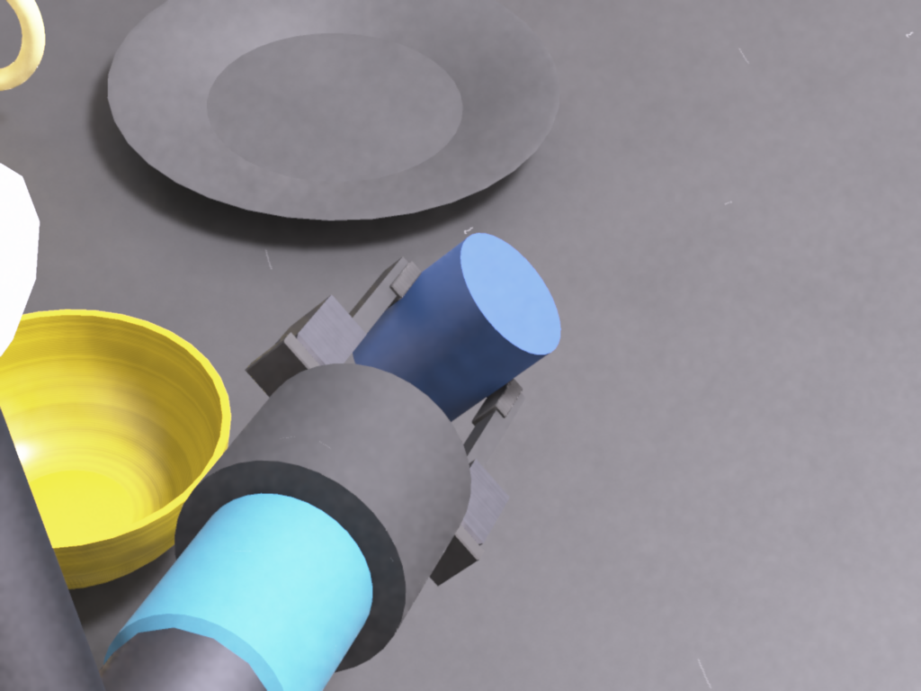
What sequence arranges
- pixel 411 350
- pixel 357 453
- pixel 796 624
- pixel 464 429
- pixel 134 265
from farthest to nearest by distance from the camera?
pixel 134 265, pixel 464 429, pixel 796 624, pixel 411 350, pixel 357 453

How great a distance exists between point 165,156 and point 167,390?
0.565 ft

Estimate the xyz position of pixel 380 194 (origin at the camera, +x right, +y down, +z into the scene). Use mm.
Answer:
(-36, -67, 948)

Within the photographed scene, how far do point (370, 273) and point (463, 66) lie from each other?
15.7 cm

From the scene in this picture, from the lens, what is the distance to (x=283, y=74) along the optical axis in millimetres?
1029

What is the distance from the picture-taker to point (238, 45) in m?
1.042

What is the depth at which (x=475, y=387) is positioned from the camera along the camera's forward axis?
2.343 ft

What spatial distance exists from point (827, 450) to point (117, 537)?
0.294 metres

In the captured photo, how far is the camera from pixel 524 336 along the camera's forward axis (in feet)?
2.317

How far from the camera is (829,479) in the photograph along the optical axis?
0.843m

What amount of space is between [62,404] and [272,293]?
0.395 ft

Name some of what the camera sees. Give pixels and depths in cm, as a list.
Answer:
- plate [334,101]: 101.4 cm

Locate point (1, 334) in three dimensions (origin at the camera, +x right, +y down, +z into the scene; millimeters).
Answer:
(-97, -2, 447)

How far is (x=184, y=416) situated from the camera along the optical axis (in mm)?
815

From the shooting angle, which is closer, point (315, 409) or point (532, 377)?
point (315, 409)

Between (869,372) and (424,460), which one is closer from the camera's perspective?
(424,460)

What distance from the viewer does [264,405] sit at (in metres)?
0.633

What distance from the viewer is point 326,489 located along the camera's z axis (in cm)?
58.1
